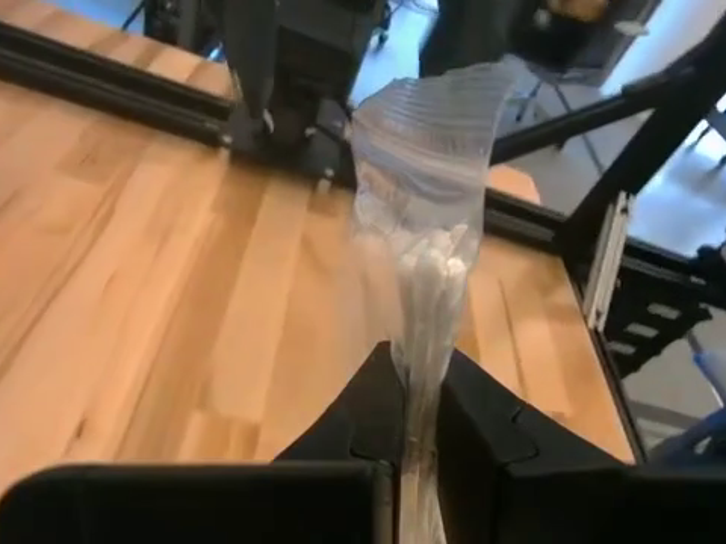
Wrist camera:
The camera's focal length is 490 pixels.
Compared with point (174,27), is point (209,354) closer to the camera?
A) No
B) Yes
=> B
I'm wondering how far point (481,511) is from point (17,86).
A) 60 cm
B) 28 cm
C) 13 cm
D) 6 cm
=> A
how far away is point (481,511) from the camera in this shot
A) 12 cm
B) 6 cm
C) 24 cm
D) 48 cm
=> B
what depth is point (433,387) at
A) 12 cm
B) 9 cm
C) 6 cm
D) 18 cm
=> B
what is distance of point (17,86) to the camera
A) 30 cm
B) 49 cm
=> B
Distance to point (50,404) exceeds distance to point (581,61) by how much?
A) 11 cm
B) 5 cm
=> A
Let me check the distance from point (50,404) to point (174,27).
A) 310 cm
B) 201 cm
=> B
